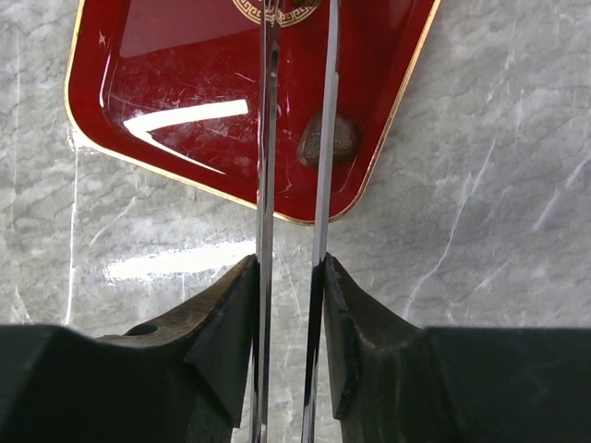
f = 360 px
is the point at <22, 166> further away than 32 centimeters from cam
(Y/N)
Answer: N
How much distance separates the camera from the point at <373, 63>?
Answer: I'd estimate 19.3 centimeters.
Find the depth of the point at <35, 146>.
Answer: The point at <35, 146> sits about 22.0 centimeters away.
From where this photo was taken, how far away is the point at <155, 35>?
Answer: 19.9 centimeters or so.
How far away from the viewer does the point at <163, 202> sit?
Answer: Somewhere near 22.1 centimeters.
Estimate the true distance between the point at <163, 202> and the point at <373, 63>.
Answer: approx 14.5 centimeters
